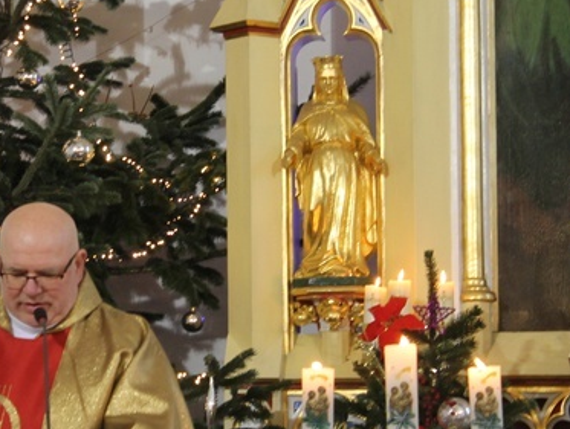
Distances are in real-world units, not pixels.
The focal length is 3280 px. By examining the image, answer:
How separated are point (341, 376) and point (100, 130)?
1.43m

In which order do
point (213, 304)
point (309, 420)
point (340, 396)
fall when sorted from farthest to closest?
point (213, 304) > point (340, 396) > point (309, 420)

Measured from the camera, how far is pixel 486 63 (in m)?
13.3

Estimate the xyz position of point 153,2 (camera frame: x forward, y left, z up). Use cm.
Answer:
(1585, 64, 103)

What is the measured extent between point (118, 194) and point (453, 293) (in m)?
1.58

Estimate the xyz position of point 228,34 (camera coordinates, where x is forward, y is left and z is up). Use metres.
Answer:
(13.45, 0.23, 0.74)

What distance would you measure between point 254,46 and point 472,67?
35.2 inches

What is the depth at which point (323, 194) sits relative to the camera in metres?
12.9

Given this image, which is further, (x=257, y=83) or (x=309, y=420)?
(x=257, y=83)

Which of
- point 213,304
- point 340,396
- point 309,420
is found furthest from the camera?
point 213,304

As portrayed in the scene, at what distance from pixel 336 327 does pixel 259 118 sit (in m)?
0.97

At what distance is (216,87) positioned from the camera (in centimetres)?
1459

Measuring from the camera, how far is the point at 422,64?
1310 cm

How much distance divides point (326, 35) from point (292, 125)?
1.11 metres

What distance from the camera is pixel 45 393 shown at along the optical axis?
9.45m

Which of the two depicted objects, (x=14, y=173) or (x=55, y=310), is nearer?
(x=55, y=310)

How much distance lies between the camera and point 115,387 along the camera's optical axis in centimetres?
958

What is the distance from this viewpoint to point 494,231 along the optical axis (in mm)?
13096

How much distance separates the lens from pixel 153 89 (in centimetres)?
1573

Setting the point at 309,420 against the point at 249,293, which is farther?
the point at 249,293

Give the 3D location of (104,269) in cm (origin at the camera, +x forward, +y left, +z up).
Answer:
(1389, 76, -23)

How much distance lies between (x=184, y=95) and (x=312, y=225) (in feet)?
9.44

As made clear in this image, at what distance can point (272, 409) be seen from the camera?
503 inches
